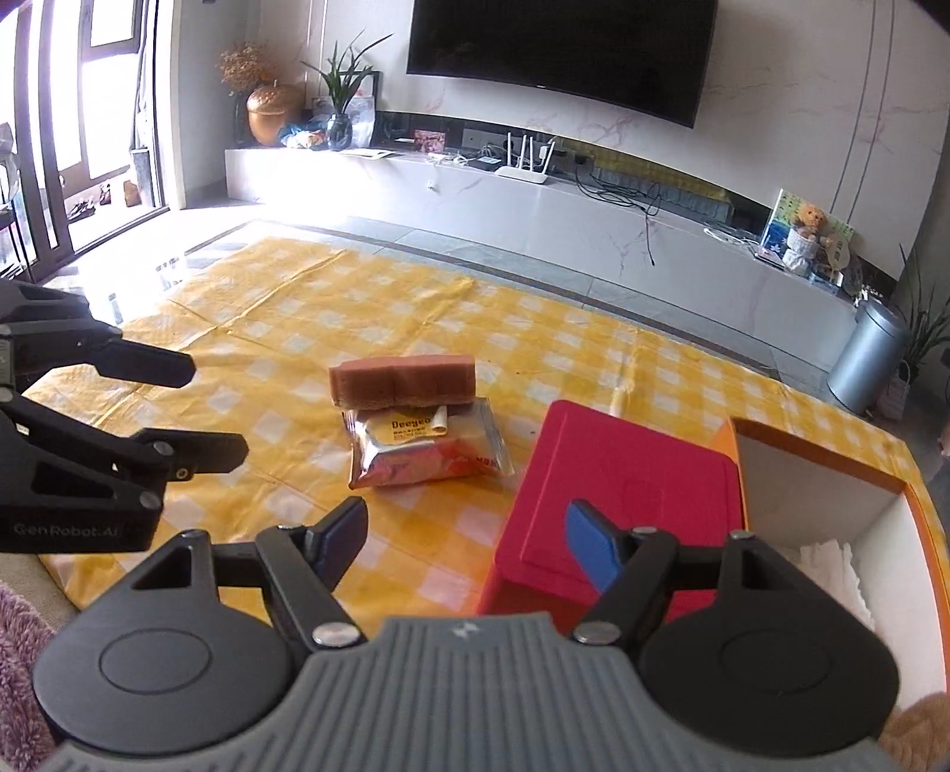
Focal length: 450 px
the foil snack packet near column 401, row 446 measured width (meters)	0.058
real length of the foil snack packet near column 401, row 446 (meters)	0.114
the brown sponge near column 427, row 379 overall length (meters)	0.117
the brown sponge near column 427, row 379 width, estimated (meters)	0.039
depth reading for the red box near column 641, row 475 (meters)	0.212
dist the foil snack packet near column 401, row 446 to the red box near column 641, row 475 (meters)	0.174
